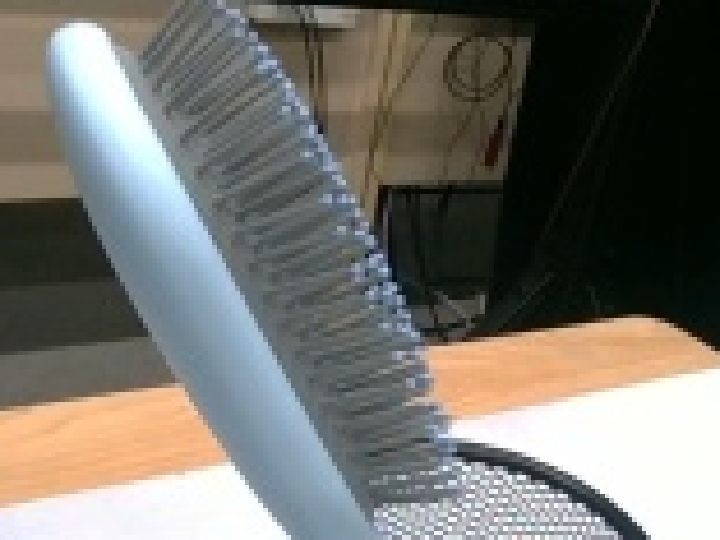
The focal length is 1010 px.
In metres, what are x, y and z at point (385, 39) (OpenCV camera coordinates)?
(0.038, -0.358, 1.600)

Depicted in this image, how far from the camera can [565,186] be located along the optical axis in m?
1.49

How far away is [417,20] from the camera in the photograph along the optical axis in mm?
1625

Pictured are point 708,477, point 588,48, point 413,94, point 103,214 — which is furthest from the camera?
point 413,94

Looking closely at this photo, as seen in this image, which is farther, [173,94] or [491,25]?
[491,25]

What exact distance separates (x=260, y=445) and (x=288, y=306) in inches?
0.94

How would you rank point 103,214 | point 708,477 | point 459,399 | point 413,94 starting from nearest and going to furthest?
point 103,214 → point 708,477 → point 459,399 → point 413,94

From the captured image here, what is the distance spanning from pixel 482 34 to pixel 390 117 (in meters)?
0.21

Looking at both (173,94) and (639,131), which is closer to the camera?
(173,94)

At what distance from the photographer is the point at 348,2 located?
1176 mm

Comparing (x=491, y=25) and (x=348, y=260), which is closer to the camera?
(x=348, y=260)

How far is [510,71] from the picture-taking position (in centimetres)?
176.3

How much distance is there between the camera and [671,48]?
55.87 inches

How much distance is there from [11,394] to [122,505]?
1.23 meters

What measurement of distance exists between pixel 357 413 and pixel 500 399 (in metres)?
0.36

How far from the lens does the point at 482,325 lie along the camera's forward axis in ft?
5.38

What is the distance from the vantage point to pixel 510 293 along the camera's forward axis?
62.85 inches

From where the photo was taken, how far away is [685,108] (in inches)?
58.09

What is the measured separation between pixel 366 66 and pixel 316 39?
106mm

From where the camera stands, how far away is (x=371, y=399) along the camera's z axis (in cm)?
17.6

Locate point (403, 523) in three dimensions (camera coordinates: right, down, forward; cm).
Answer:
(1.1, 6.6, 25.5)

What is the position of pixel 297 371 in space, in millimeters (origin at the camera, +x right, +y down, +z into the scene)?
(-11, 17, 167)
